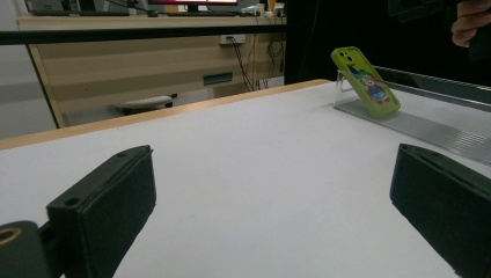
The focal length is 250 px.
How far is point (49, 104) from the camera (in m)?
1.19
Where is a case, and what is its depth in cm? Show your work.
Pixel: (364, 81)
Endpoints: (342, 48), (390, 114)
Size in pixels = sqrt((390 - 342)^2 + (114 - 48)^2) = 82 px
True size ≈ 15.2 cm
Distance = focal length * true size / size in pixels = 250 * 15.2 / 82 = 46.3 cm
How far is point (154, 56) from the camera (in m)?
1.37
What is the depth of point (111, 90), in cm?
133.3
